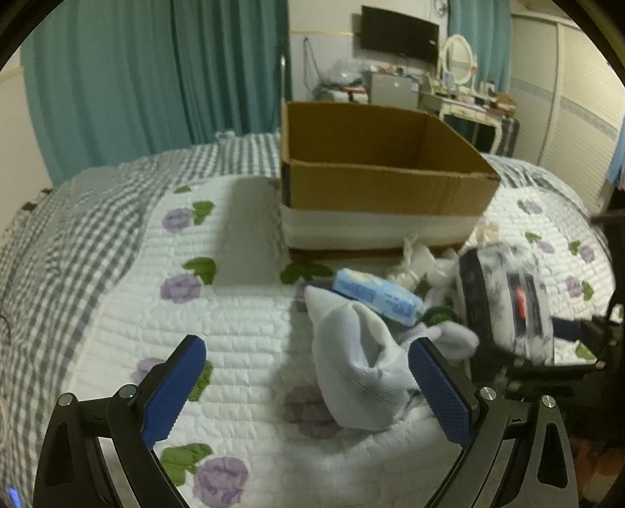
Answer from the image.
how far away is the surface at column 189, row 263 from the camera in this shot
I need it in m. 0.253 m.
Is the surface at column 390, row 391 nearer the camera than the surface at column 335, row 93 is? Yes.
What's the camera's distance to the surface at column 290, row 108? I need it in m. 0.295 m.
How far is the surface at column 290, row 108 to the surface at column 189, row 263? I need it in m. 0.232 m.
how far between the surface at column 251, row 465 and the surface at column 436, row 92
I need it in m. 2.389 m.
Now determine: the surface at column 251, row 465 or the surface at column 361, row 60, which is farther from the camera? The surface at column 361, row 60.
